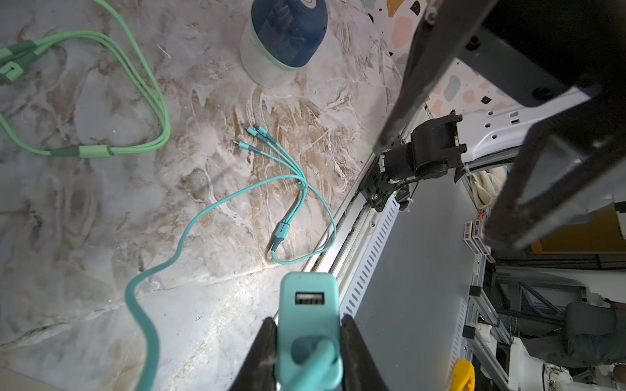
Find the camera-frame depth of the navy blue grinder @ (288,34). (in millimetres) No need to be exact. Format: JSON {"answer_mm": 249}
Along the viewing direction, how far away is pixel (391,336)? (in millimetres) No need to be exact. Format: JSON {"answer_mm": 418}
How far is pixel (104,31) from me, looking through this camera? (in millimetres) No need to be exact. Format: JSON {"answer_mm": 229}
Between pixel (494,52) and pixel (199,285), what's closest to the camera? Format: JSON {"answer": "pixel (494,52)"}
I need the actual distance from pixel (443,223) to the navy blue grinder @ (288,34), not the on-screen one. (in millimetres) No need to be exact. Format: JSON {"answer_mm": 582}
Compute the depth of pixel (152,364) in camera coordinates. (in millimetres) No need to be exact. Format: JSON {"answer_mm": 213}
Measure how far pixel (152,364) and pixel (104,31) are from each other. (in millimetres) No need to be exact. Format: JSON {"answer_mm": 321}
